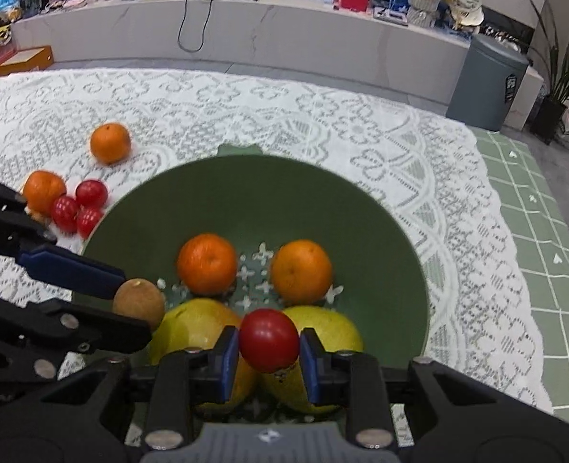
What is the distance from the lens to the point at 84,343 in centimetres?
10.9

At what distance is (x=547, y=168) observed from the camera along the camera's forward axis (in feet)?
4.088

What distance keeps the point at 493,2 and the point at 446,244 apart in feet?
5.395

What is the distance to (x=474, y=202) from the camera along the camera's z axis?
36.7cm

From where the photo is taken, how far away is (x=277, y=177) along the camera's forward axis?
0.251m

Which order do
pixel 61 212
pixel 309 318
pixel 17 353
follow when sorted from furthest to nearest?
pixel 61 212
pixel 309 318
pixel 17 353

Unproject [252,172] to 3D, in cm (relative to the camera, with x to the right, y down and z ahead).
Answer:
(-2.2, -4.1, 24.9)

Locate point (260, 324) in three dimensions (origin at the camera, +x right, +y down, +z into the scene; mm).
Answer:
(-10, 38, 143)

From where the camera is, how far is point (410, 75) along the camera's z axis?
1.383 meters

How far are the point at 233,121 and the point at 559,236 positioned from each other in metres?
0.433

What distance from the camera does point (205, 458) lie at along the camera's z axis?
0.045 metres

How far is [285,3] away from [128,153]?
50.17 inches

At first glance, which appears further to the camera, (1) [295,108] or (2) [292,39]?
(2) [292,39]

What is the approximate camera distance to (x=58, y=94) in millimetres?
471

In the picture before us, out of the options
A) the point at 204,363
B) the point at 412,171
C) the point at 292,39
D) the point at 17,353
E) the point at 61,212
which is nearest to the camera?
the point at 17,353

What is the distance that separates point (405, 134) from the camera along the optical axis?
43.9 centimetres

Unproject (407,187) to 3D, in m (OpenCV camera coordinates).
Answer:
(0.131, -0.048, 0.367)

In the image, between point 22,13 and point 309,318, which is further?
point 22,13

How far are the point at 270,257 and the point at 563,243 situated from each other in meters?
0.360

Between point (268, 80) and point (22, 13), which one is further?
point (22, 13)

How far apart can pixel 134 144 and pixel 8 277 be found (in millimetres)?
205

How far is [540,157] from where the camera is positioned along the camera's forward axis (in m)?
1.295

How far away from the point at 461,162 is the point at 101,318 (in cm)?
43.7
